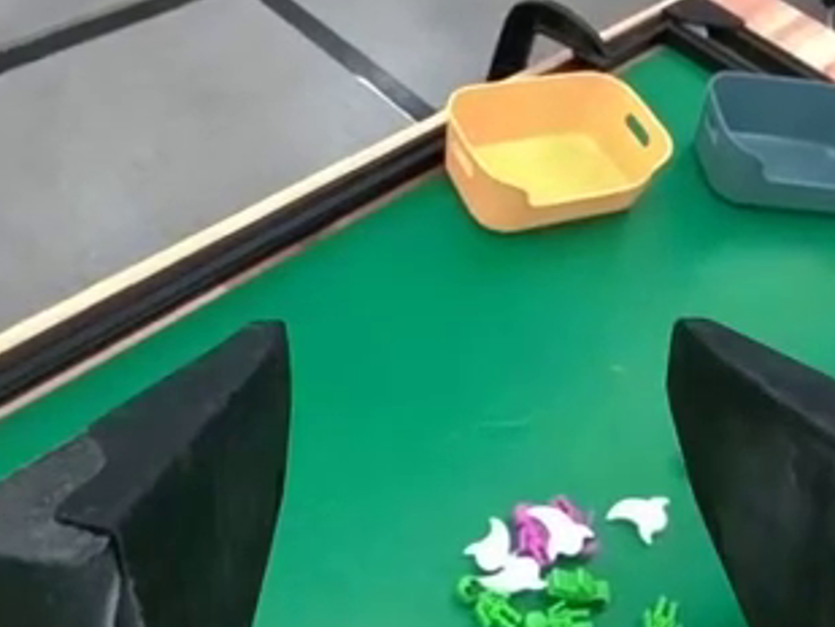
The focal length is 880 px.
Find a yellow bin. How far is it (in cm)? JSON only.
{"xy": [558, 136], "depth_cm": 70.4}
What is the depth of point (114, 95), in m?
2.061
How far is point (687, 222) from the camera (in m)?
0.673
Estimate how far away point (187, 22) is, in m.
2.311
